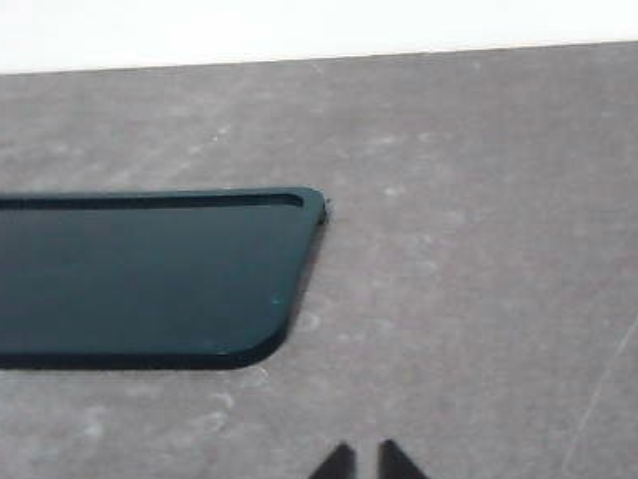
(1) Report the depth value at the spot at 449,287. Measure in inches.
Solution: 14.4 inches
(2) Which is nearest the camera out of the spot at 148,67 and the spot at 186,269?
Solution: the spot at 186,269
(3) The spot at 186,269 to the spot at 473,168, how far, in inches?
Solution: 7.7 inches
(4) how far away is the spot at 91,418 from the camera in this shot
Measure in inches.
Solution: 12.4 inches
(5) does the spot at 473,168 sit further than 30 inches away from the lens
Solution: no
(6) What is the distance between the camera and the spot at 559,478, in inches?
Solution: 10.1 inches
